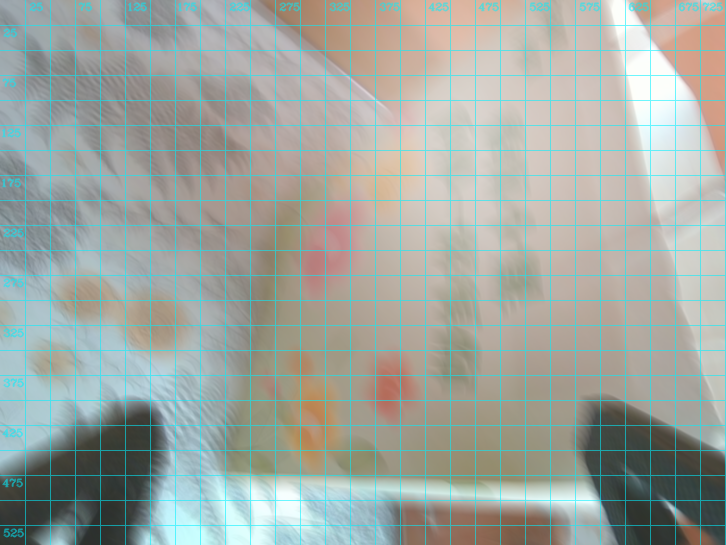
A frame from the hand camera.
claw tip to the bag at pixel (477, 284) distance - 0.09 meters
